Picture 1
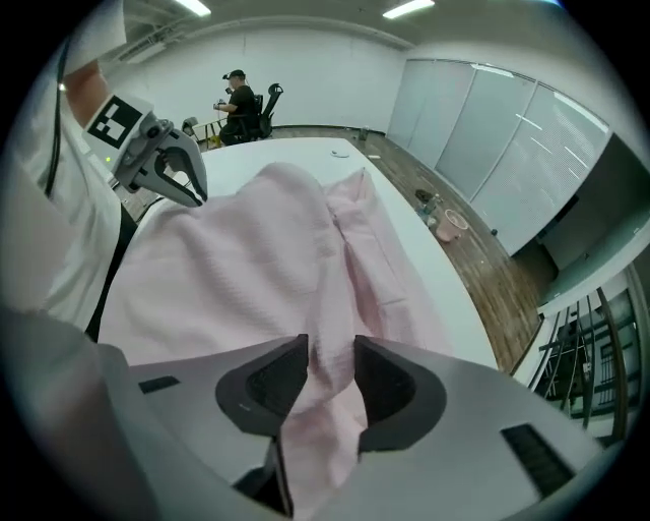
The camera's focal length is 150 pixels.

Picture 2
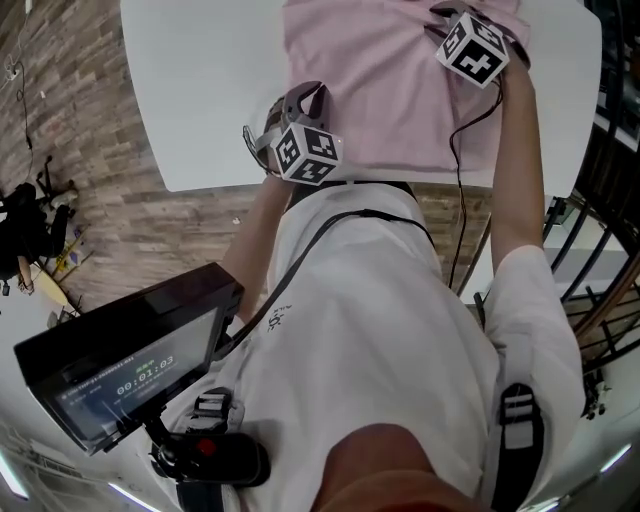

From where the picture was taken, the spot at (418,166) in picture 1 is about 2.31m away.
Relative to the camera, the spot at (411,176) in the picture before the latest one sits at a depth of 2.29m.
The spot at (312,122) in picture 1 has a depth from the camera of 2.88m.
